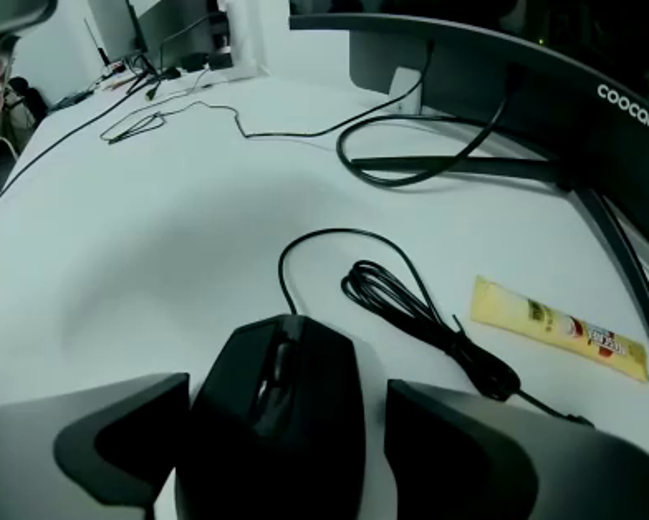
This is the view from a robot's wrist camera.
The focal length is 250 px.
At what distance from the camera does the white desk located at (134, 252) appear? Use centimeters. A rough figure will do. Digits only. 15
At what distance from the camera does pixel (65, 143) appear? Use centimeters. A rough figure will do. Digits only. 33
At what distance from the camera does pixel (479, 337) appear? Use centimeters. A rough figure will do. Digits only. 12
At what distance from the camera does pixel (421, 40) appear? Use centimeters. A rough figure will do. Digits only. 22
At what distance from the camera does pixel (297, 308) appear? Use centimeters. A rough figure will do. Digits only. 13
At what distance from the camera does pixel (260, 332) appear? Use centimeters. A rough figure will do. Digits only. 12
